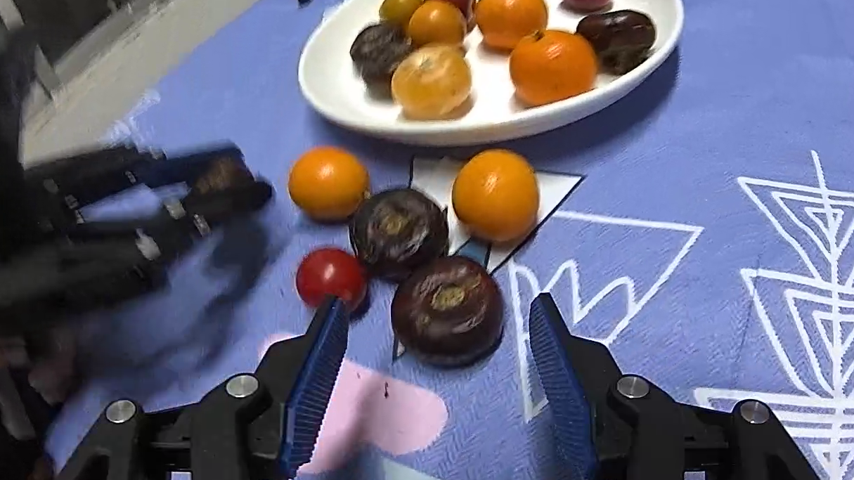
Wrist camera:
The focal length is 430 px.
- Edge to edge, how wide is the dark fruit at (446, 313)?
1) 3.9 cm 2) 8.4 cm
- 1
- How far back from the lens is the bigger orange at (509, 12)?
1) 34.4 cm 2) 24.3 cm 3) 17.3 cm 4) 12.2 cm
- 2
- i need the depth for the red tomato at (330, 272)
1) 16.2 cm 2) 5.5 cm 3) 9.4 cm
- 1
